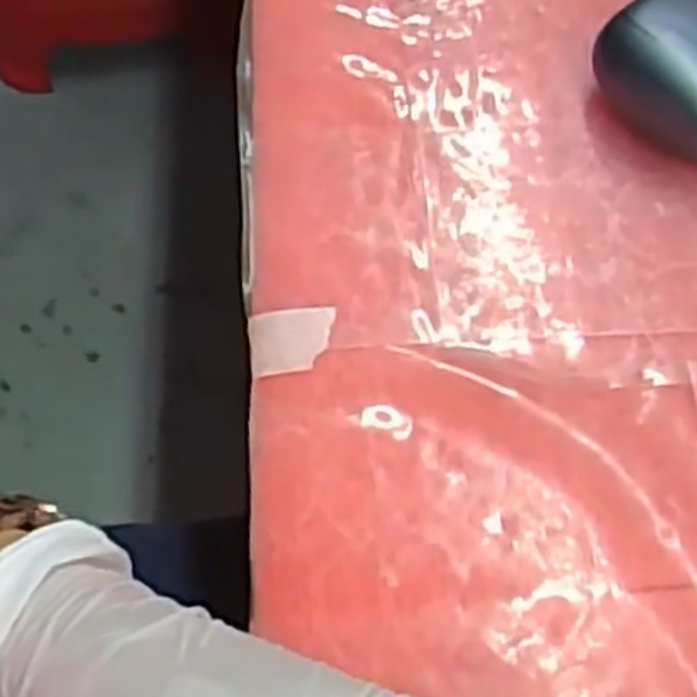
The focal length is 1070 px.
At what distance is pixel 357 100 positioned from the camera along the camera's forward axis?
33.4 cm

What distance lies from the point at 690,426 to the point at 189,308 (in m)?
0.897

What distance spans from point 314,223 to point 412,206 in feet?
0.097

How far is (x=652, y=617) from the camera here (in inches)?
10.18

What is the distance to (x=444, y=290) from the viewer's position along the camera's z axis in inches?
11.85

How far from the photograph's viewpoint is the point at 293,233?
314mm

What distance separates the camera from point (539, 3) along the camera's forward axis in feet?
1.156

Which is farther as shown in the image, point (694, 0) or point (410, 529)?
point (694, 0)

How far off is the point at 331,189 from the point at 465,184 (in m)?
0.041

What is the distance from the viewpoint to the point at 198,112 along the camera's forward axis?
1188mm

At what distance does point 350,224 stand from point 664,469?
0.111 meters

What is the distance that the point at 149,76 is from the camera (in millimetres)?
1221

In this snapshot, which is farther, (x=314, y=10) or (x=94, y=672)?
(x=314, y=10)

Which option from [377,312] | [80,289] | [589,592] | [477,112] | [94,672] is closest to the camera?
[94,672]

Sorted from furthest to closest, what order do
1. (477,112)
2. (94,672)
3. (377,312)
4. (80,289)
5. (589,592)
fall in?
(80,289), (477,112), (377,312), (589,592), (94,672)

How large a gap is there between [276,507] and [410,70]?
0.492 feet

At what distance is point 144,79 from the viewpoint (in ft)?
4.006

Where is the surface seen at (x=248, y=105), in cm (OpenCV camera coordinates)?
(-3.2, -7.8, 34.0)

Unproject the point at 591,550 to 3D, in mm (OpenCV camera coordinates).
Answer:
(60, 49, 266)

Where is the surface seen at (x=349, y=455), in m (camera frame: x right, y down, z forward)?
(0.000, 0.027, 0.281)

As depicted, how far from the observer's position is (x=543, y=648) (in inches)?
10.09

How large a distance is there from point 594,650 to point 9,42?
1185 mm

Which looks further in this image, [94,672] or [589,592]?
[589,592]
